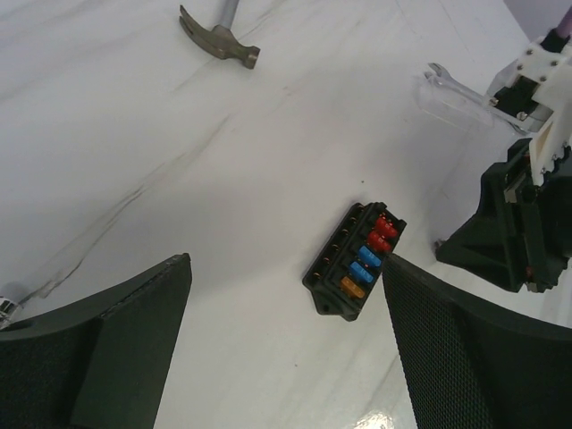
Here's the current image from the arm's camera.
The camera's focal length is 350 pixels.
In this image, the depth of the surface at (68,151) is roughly two hundred fifty millimetres.
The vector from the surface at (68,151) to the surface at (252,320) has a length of one hundred eighty-one millimetres.
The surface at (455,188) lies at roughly three hundred seventy-eight millimetres from the camera.
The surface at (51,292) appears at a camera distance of two hundred eighteen millimetres.
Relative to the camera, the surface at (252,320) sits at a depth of two hundred fifty-five millimetres.
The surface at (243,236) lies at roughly two hundred seventy-five millimetres from the camera.
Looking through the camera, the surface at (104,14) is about two hundred ninety-seven millimetres away.
